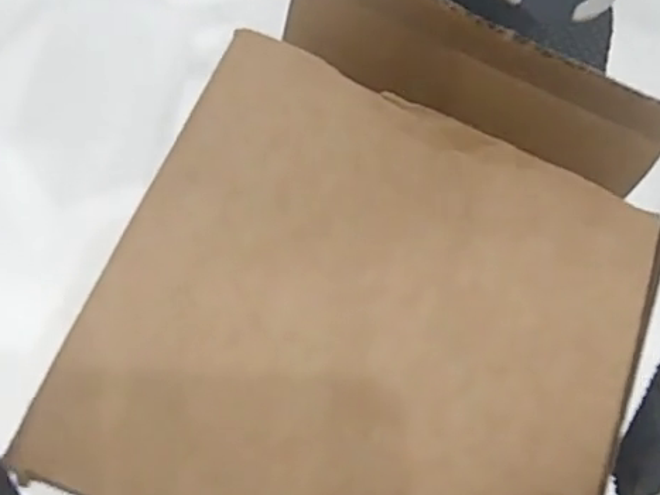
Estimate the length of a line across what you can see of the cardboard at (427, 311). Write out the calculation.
Physical span ≈ 8.2 cm
Endpoints: (147, 194), (626, 394)
Apparent span = √((626 − 147)² + (394 − 194)²) = 519 px
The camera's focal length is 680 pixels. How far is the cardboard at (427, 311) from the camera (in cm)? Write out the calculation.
Depth = focal length × physical span ÷ apparent span = 680 × 8.2 ÷ 519 = 10.7 cm
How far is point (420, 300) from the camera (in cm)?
10.6
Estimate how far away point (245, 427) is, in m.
0.095
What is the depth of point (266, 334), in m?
0.100
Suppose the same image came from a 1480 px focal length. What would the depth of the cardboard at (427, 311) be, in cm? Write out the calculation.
Depth = focal length × physical span ÷ apparent span = 1480 × 8.2 ÷ 519 = 23.4 cm
